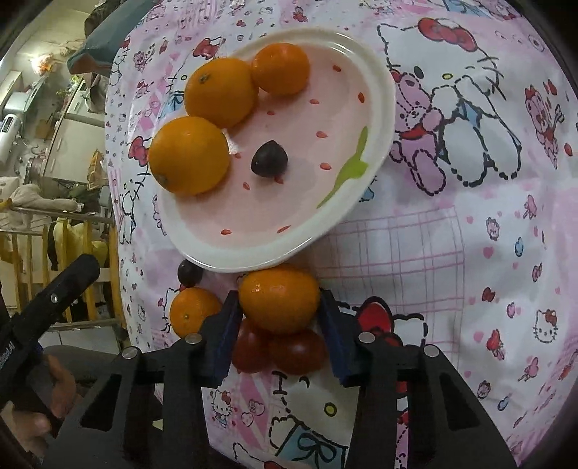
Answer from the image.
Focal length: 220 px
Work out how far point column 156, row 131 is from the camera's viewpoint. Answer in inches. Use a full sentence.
Along the camera's viewing axis, point column 156, row 131 is 8.4 inches out.
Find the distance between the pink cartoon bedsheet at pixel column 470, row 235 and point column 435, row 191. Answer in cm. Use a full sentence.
Between the pink cartoon bedsheet at pixel column 470, row 235 and point column 435, row 191, the distance is 2.8 centimeters.
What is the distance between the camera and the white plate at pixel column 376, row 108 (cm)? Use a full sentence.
The z-distance from the camera to the white plate at pixel column 376, row 108 is 9.2 centimeters.
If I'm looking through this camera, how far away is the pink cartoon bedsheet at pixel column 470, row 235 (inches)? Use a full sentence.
Looking through the camera, the pink cartoon bedsheet at pixel column 470, row 235 is about 2.9 inches away.
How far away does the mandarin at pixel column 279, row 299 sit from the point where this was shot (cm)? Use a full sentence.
The mandarin at pixel column 279, row 299 sits 10.0 centimeters from the camera.
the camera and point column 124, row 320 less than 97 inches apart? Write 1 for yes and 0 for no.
1
